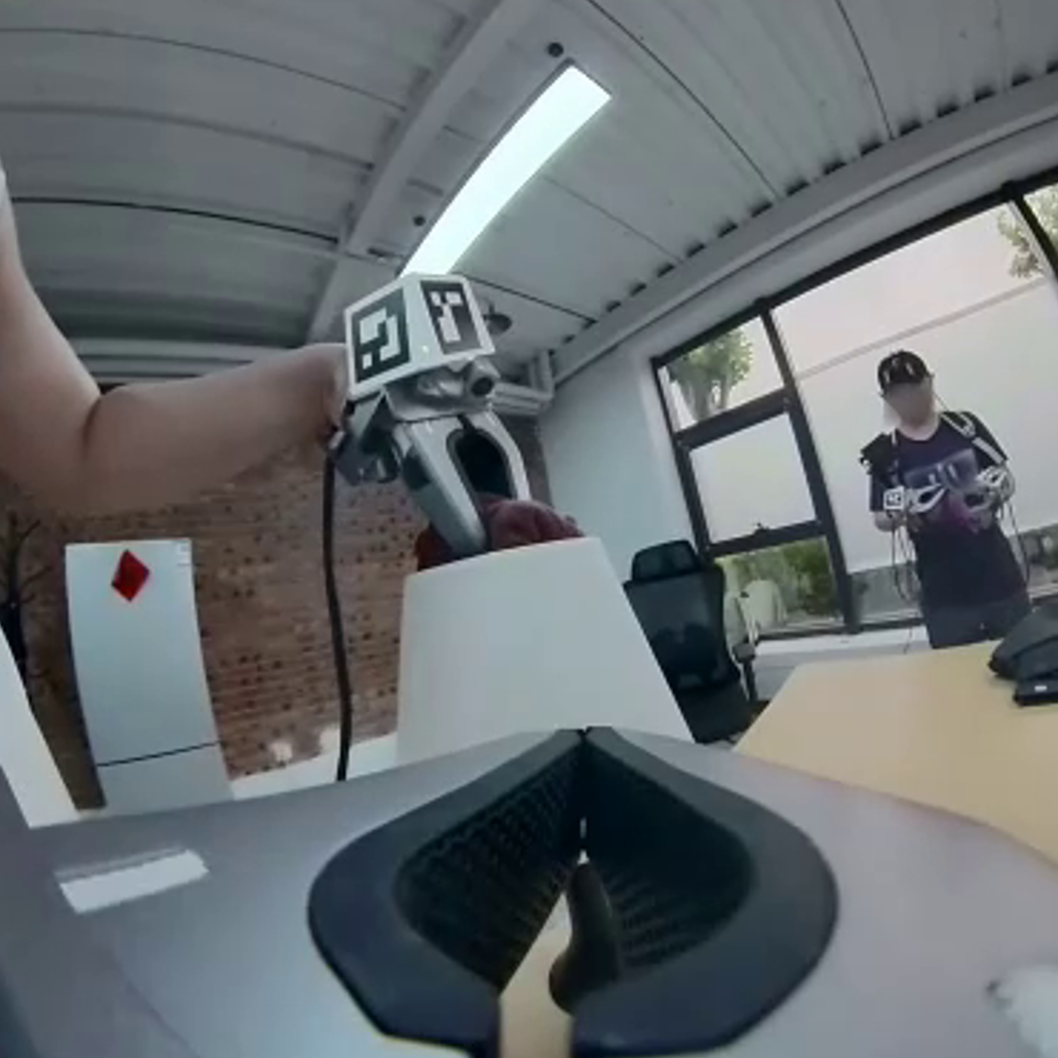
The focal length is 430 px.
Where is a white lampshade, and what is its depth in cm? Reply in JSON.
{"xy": [524, 639], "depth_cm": 23.3}
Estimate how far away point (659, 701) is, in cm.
25.5
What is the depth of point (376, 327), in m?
0.25
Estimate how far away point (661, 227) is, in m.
2.25
